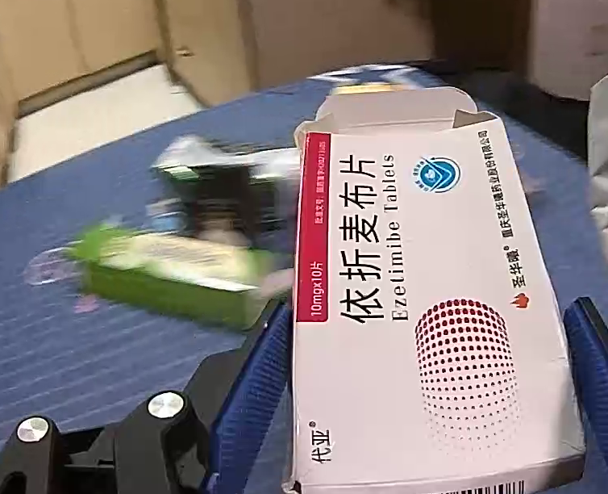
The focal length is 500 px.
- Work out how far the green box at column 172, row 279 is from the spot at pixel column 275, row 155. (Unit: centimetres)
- approx. 11.9 cm
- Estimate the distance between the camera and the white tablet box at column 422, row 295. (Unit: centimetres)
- approx. 11.3 cm
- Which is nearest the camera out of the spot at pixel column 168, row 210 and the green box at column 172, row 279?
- the green box at column 172, row 279
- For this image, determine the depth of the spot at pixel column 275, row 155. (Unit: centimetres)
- approx. 35.4 cm
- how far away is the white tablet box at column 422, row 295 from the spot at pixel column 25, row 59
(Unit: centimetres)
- approx. 247.9 cm
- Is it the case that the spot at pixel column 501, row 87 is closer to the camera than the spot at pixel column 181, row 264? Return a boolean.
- false
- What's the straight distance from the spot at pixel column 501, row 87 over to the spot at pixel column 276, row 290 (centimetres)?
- approx. 72.6 cm
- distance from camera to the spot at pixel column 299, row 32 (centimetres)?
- approx. 101.9 cm
